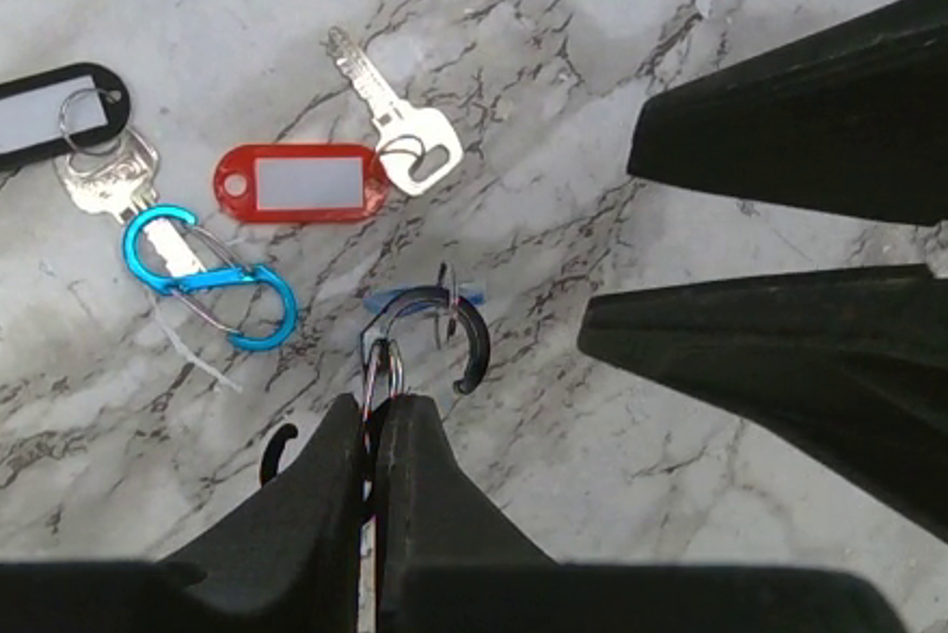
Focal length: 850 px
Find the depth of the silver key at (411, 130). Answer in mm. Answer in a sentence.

From where the picture was taken, the silver key at (411, 130) is about 247 millimeters away.

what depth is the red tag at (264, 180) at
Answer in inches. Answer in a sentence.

The estimated depth of the red tag at (264, 180) from the camera is 9.3 inches.

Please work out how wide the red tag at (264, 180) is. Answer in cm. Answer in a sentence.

The breadth of the red tag at (264, 180) is about 2.2 centimeters.

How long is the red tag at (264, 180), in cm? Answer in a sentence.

At full length, the red tag at (264, 180) measures close to 4.8 centimeters.

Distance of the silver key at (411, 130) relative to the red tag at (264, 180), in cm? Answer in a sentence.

Between the red tag at (264, 180) and the silver key at (411, 130), the distance is 4.5 centimeters.

